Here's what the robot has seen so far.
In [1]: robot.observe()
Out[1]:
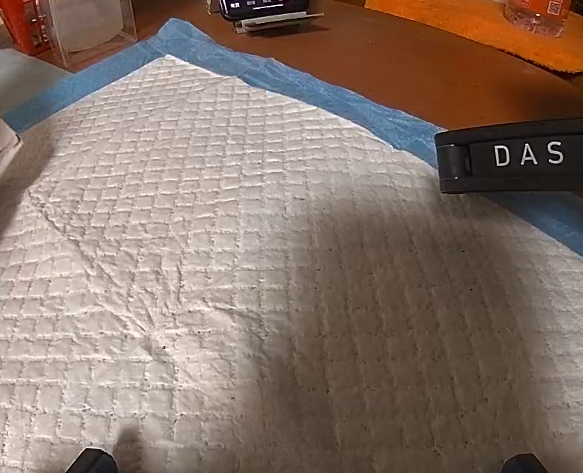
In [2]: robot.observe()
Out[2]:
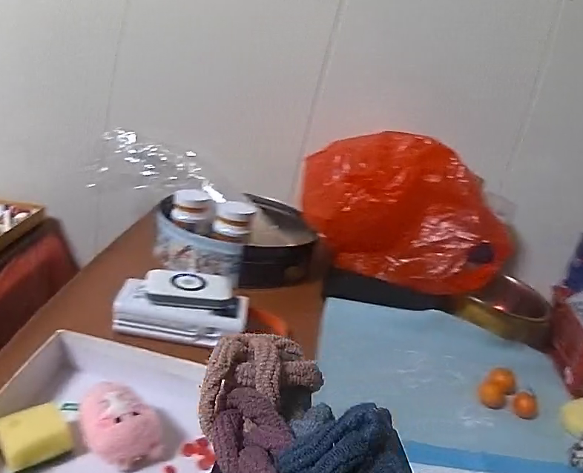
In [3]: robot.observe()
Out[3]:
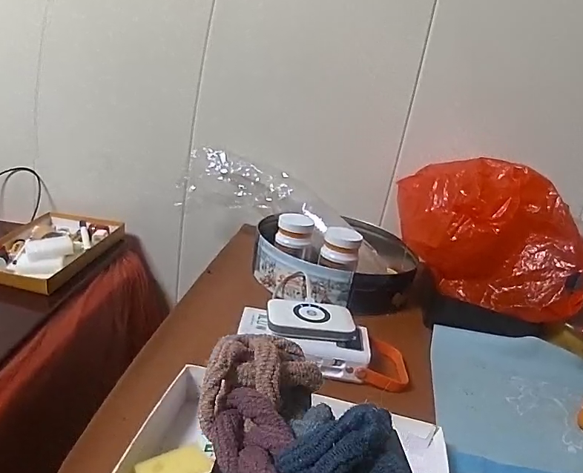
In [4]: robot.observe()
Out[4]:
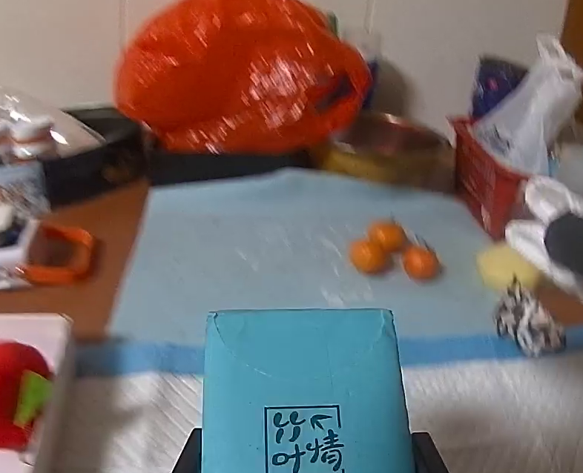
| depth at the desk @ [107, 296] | 14.6 in. |
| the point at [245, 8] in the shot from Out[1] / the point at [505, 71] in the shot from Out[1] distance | 8.5 in. |
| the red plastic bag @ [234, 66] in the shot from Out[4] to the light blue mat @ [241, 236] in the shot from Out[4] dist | 8.0 in. |
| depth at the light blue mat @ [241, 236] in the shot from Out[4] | 18.2 in. |
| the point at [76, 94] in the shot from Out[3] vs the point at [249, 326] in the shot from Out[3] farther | The point at [76, 94] in the shot from Out[3]. |
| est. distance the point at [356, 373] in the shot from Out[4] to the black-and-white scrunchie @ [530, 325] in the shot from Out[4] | 11.4 in. |
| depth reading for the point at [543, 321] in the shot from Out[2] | 24.3 in. |
